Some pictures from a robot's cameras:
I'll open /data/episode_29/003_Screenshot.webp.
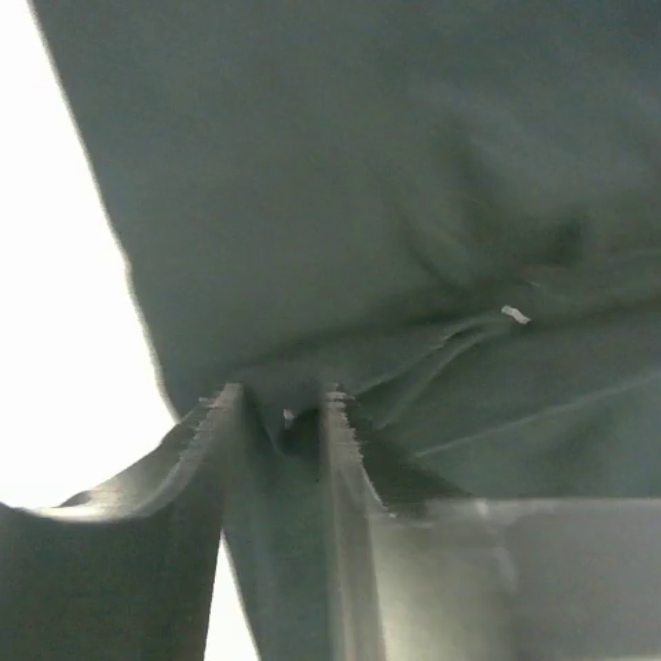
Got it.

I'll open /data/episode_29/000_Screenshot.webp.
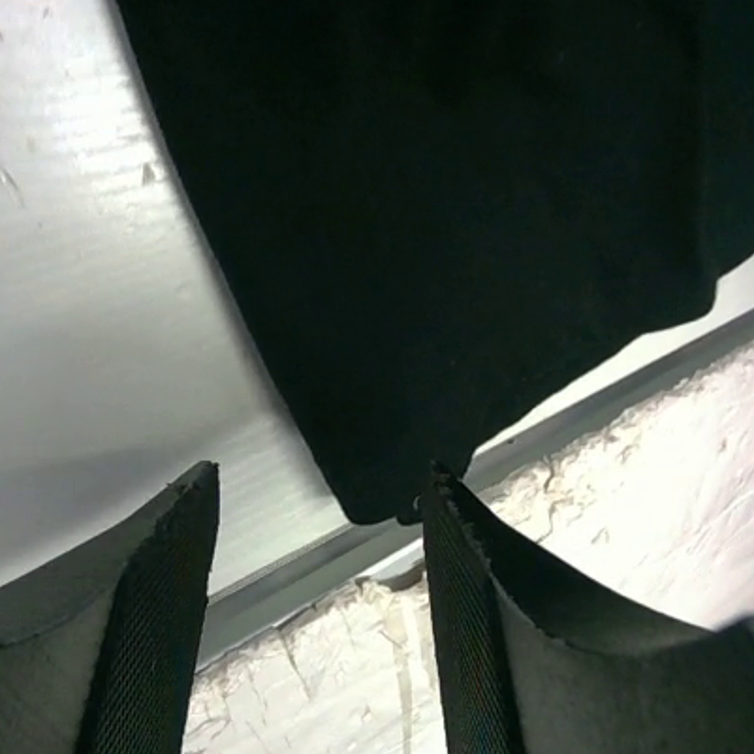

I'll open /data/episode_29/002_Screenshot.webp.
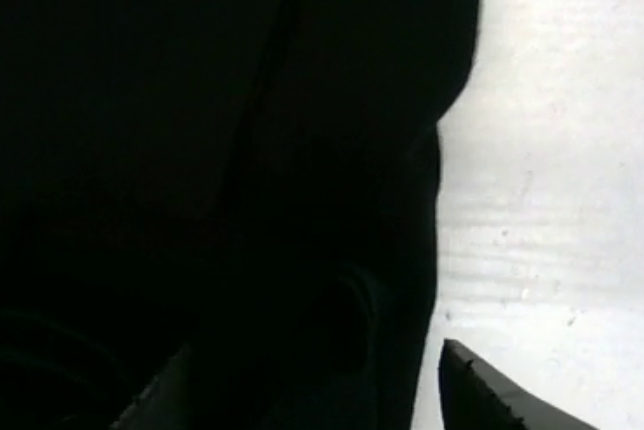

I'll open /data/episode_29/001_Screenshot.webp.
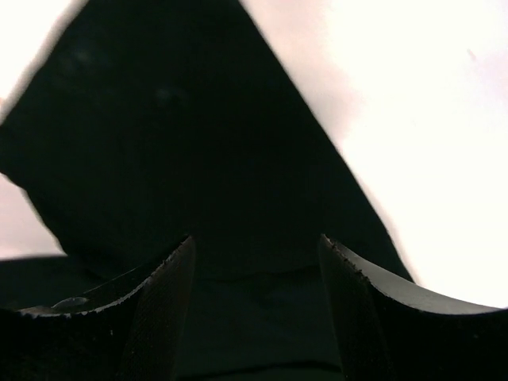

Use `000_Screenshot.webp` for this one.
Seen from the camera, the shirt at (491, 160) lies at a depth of 17.2 centimeters.
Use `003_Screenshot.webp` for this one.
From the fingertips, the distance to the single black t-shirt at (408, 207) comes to 8.5 centimeters.
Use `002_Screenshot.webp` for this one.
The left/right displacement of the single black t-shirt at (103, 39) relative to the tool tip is 4.6 centimeters to the left.
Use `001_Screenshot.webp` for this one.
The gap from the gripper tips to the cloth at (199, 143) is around 7.2 centimeters.
